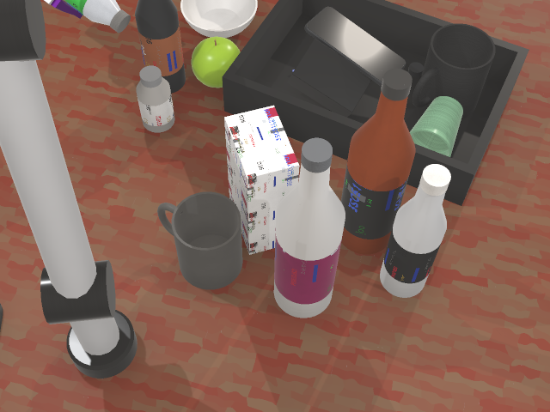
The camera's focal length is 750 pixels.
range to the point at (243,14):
48.8 inches
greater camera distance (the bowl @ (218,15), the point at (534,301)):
the bowl @ (218,15)
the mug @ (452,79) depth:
41.6 inches
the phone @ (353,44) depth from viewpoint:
43.6 inches
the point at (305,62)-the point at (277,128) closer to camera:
the point at (277,128)
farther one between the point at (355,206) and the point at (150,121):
the point at (150,121)
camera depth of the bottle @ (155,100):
41.5 inches
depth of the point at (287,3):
45.9 inches
